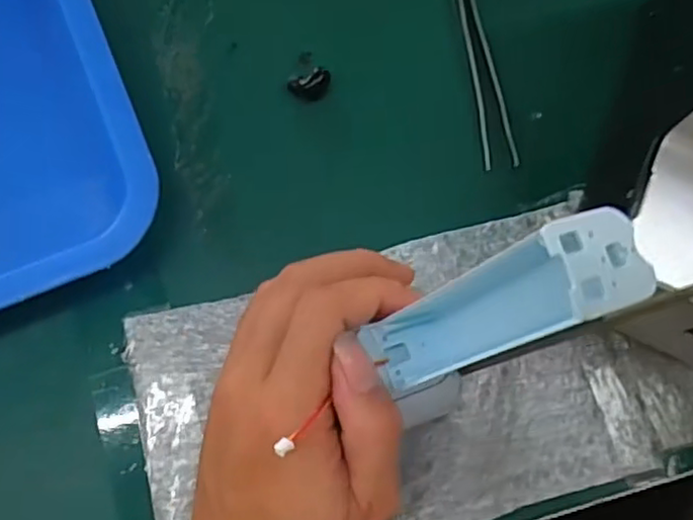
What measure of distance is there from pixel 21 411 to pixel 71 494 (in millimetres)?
45

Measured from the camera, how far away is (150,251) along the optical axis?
0.323m

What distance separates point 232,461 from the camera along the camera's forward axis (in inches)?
9.30

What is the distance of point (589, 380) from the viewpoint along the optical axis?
12.54 inches

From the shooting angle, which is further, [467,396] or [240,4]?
[240,4]

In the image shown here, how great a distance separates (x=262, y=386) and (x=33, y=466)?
0.465 feet

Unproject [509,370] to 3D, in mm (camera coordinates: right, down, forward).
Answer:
(72, 49, 312)

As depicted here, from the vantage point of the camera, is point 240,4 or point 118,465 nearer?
point 118,465

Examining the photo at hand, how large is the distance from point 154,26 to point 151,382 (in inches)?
7.16

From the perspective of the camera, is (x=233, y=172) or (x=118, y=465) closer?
(x=118, y=465)

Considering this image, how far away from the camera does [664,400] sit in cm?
31.9

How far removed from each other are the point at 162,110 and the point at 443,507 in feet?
0.747

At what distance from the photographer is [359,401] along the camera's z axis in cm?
22.8

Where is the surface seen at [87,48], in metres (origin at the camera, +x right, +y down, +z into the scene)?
(-0.120, -0.098, 0.312)

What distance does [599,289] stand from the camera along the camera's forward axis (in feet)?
0.582

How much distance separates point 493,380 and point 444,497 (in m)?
0.054

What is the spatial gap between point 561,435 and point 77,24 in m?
0.289

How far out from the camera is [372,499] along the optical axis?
0.235 m

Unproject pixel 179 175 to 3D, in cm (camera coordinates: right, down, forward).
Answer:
(-8.2, -4.1, 33.3)

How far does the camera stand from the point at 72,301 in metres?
0.316

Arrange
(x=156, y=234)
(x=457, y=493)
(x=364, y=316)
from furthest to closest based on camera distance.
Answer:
(x=156, y=234) > (x=457, y=493) > (x=364, y=316)

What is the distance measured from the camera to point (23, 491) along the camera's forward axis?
0.992 feet

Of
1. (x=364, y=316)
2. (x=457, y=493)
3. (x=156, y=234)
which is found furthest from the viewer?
(x=156, y=234)
